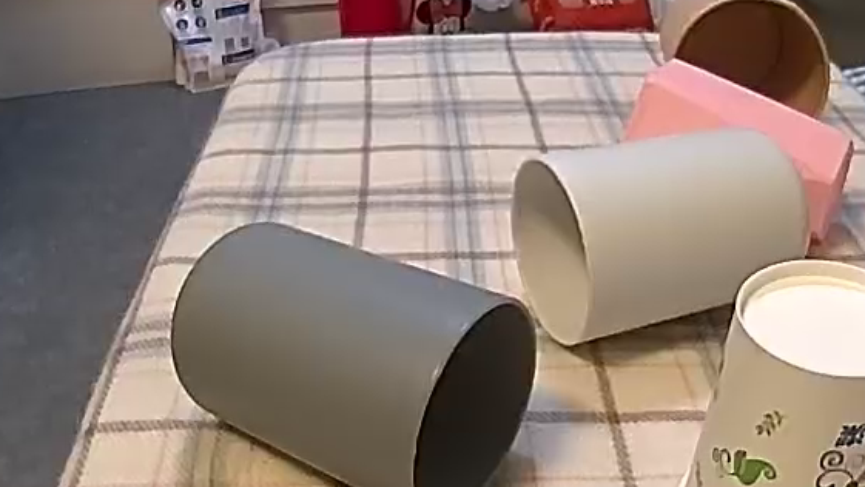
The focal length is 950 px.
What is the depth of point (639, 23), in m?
1.913
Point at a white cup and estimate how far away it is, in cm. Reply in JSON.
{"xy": [799, 463], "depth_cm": 23.6}
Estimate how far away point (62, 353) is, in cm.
118.7
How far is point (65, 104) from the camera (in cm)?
189.4
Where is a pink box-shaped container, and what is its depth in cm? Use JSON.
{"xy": [679, 100], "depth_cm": 41.6}
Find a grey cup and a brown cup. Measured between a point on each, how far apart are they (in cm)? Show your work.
Grey cup: pixel (380, 372), depth: about 26.0 cm
Brown cup: pixel (731, 31), depth: about 50.5 cm
Offset across the image: about 23.5 cm
Depth offset = 50.5 - 26.0 = 24.5 cm
Distance = sqrt(offset across the image^2 + depth offset^2) = sqrt(23.5^2 + 24.5^2) = 33.9 cm
